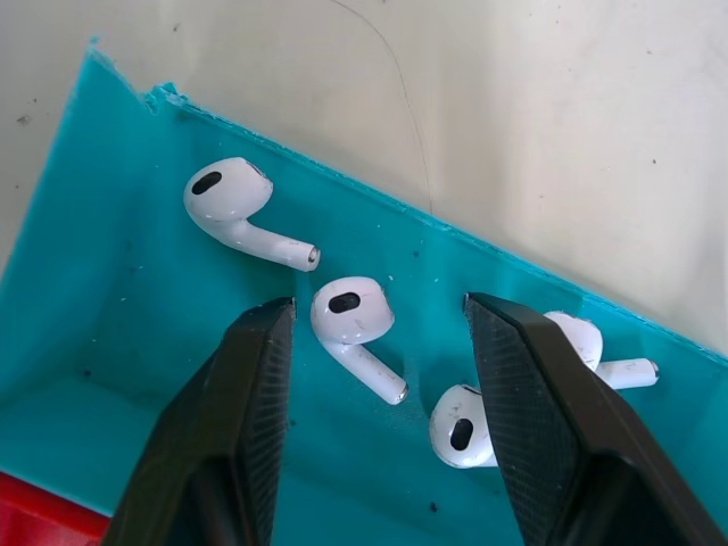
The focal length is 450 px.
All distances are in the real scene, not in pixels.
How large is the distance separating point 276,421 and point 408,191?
2.51 inches

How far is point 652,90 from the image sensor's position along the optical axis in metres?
0.117

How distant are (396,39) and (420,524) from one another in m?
0.120

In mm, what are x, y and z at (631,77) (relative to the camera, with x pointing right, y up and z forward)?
(71, 51, 116)

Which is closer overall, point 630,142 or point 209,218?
point 209,218

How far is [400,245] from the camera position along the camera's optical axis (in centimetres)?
10.9

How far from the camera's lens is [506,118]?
115 millimetres

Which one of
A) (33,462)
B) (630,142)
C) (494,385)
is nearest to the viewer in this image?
(33,462)

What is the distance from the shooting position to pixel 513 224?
0.384 feet

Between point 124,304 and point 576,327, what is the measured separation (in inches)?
3.97

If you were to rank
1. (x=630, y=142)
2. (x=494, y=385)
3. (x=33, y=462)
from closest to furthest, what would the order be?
(x=33, y=462), (x=494, y=385), (x=630, y=142)

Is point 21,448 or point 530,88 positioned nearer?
point 21,448

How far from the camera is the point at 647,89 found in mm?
116

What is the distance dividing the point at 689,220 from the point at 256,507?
0.129 meters

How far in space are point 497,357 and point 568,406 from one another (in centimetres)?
3.1

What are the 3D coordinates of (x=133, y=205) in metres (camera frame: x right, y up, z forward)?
(-0.050, 0.015, 0.099)

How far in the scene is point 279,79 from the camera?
0.358 ft

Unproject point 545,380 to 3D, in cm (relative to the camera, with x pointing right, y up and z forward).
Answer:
(2.7, -1.6, 6.5)

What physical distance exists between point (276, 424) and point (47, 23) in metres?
0.107

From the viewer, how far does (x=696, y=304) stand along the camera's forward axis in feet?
0.403

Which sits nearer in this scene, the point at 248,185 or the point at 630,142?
the point at 248,185

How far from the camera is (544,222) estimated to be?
0.386ft

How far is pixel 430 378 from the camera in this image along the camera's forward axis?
111 mm
